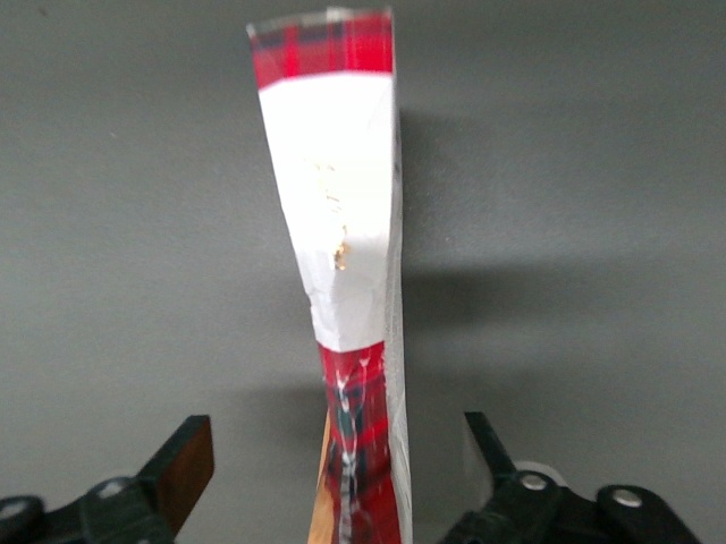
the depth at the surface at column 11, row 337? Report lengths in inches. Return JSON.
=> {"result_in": 10}
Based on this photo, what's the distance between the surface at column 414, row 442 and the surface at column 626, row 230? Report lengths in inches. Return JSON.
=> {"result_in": 6}
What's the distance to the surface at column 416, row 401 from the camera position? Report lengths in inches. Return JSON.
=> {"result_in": 9}
